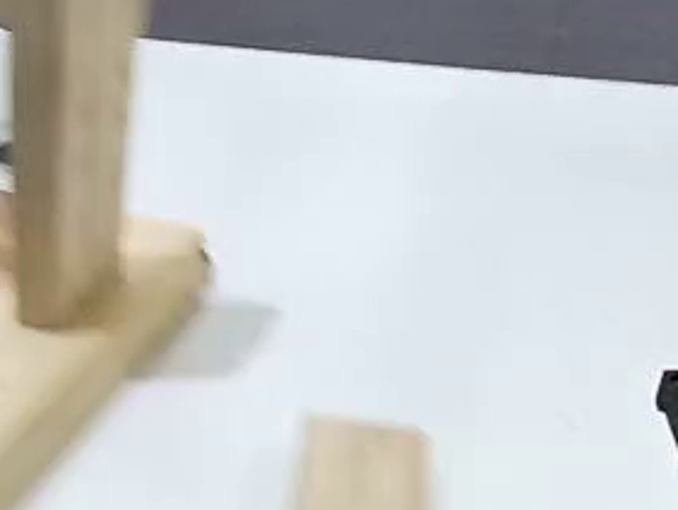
Seen from the camera, the surface at (135, 491) lies at a depth of 201 millimetres.
The distance of the surface at (224, 395) from the surface at (135, 491) is about 43 millimetres.
Measured point to point, the surface at (92, 119) and the surface at (58, 424) are 91 millimetres apart.
Weighing the surface at (352, 364) against the surface at (61, 25) for camera distance, the nearer is the surface at (61, 25).
The surface at (200, 323) sits deeper in the scene than the surface at (92, 119), by 49 millimetres.
Judging by eye, the surface at (58, 424) is 213 millimetres from the camera.
